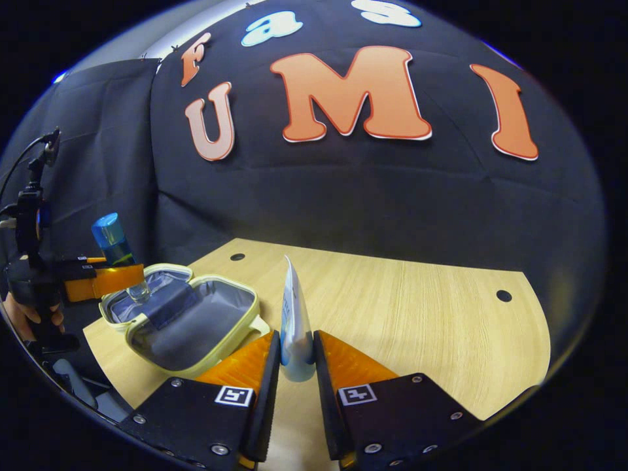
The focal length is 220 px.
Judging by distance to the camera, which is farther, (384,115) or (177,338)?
(384,115)

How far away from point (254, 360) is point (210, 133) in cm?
76.2

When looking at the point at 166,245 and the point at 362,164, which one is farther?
the point at 166,245

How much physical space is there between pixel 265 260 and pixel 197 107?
0.69m

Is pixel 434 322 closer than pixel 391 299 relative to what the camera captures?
Yes

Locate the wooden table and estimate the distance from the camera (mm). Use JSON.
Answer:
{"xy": [415, 327], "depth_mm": 352}

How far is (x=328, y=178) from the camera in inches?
20.78

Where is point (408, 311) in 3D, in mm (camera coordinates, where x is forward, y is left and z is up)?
(399, -210, -183)

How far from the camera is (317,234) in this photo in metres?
0.65

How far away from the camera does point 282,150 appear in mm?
528

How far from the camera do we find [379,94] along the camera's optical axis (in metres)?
0.35

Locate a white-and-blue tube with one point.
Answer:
[294,320]

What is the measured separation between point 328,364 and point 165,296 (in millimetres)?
443

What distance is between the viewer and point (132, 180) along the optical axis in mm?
665

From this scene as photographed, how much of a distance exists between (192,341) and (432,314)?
0.51 meters

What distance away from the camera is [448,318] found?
0.35m

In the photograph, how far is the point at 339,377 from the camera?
8.1 cm

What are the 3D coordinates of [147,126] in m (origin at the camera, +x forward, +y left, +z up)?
(0.658, 0.805, 0.639)

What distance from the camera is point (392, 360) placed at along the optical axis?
28.7cm
